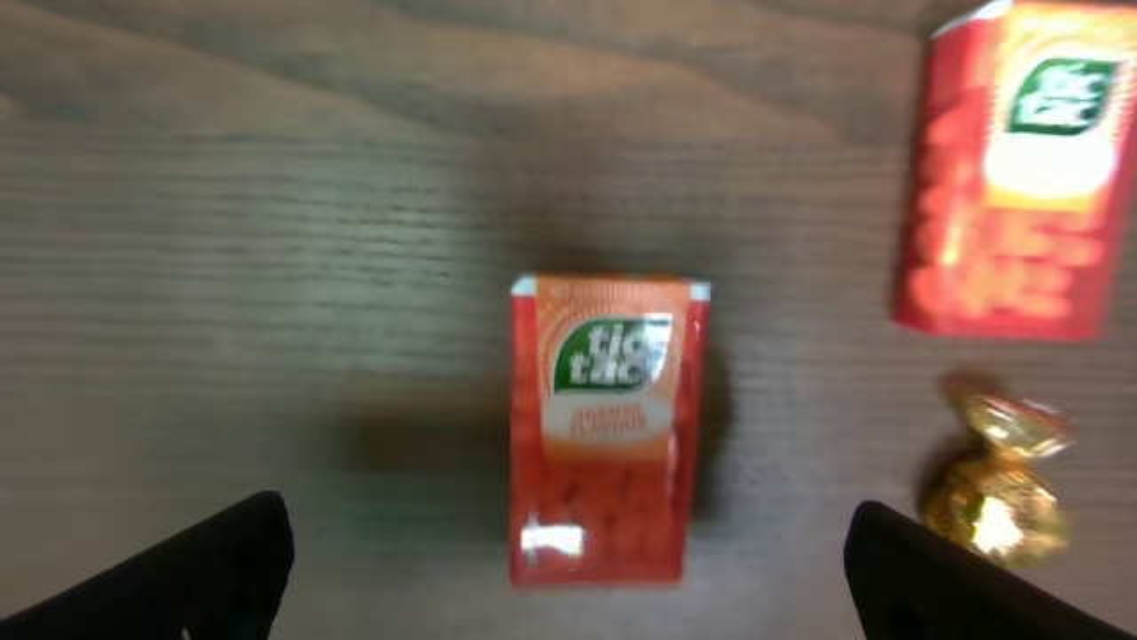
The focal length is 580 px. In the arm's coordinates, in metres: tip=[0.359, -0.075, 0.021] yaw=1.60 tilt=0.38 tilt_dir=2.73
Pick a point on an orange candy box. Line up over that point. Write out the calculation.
Orange candy box: at (604, 427)
Where the gripper would land: (550, 502)
Error right in the image ≈ 0.010 m
Error up in the image ≈ 0.014 m
Image right, in the arm's axes = (cos(yaw), sin(yaw)) = (cos(1.60), sin(1.60)) = (-0.029, 1.000)
Image up, in the arm's axes = (-sin(yaw), cos(yaw)) = (-1.000, -0.029)
Move = error right * image right + error up * image up = 0.010 * (-0.029, 1.000) + 0.014 * (-1.000, -0.029) = (-0.014, 0.010) m
Goal = tip + move = (0.359, -0.075) + (-0.014, 0.010) = (0.345, -0.065) m
Length of the move = sqrt((-0.014)^2 + 0.010^2) = 0.017 m
Lined up to begin with (within 0.02 m)? 0.017 < 0.02, so yes
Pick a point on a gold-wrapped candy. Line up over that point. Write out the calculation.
Gold-wrapped candy: at (1004, 480)
Where the gripper would land: (550, 502)
Error right in the image ≈ 0.100 m
Error up in the image ≈ -0.003 m
Image right, in the arm's axes = (cos(yaw), sin(yaw)) = (cos(1.60), sin(1.60)) = (-0.029, 1.000)
Image up, in the arm's axes = (-sin(yaw), cos(yaw)) = (-1.000, -0.029)
Move = error right * image right + error up * image up = 0.100 * (-0.029, 1.000) + (-0.003) * (-1.000, -0.029) = (0.000, 0.100) m
Goal = tip + move = (0.359, -0.075) + (0.000, 0.100) = (0.359, 0.025) m
Length of the move = sqrt(0.000^2 + 0.100^2) = 0.100 m
Lined up to begin with (within 0.02 m)? 0.100 >= 0.02, so no
